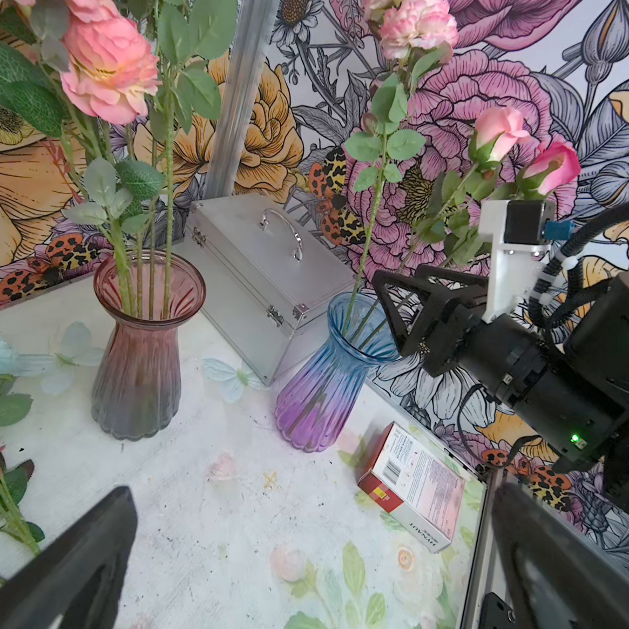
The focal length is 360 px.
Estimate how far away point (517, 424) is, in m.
0.632
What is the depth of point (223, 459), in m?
0.487
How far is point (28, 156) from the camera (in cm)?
44.4
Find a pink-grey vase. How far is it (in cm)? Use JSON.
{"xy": [137, 385], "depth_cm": 39.8}
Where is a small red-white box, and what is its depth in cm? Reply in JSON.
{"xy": [407, 480], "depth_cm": 52.2}
